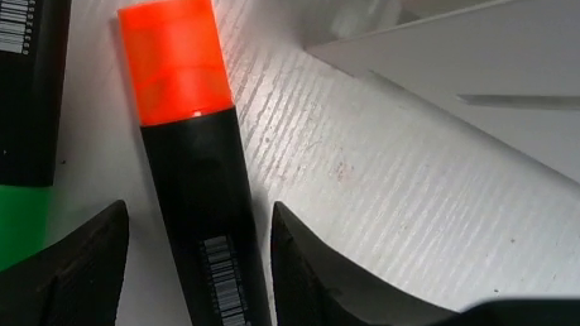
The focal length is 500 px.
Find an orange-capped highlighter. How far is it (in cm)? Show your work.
Position in the image: (187, 115)
Edge pixels: (154, 185), (245, 164)
Size in pixels = sqrt((245 - 154)**2 + (185 - 164)**2) = 93 px
True size ~ 2.6 cm
Depth = focal length * true size / size in pixels = 500 * 2.6 / 93 = 14.0 cm
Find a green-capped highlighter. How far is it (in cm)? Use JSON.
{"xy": [17, 36], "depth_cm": 12.7}
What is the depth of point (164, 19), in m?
0.13
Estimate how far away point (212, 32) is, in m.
0.14
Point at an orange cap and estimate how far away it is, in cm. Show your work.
Position in the image: (171, 37)
Edge pixels: (162, 0), (188, 118)
Size in pixels = sqrt((188 - 162)**2 + (118 - 0)**2) = 121 px
True size ~ 3.1 cm
Depth = focal length * true size / size in pixels = 500 * 3.1 / 121 = 12.8 cm
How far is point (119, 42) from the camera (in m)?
0.14
